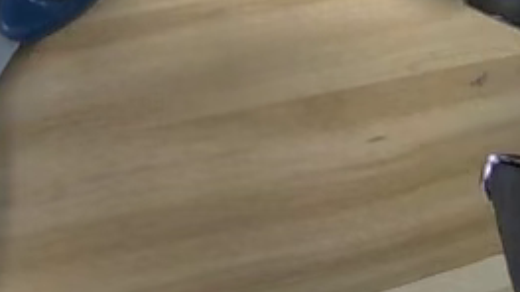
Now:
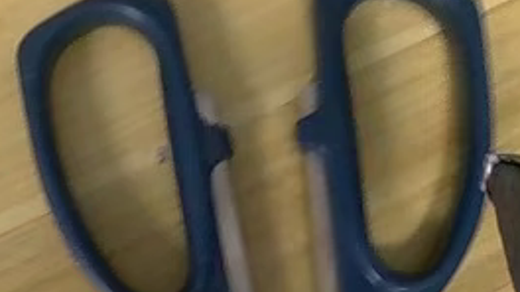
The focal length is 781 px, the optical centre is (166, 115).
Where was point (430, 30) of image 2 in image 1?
out of view
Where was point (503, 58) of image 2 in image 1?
out of view
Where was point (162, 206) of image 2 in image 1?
out of view
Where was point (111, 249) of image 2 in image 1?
out of view
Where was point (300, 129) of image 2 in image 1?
out of view
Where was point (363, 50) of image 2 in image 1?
out of view
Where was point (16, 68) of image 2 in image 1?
out of view
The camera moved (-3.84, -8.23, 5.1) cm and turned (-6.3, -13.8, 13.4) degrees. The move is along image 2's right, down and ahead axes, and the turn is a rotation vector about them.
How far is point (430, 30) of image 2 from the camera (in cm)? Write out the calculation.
Same point in image 1: out of view, so can't triangulate
Estimated depth ≈ 17.3 cm
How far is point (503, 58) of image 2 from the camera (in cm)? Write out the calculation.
Same point in image 1: out of view, so can't triangulate
Estimated depth ≈ 17.1 cm
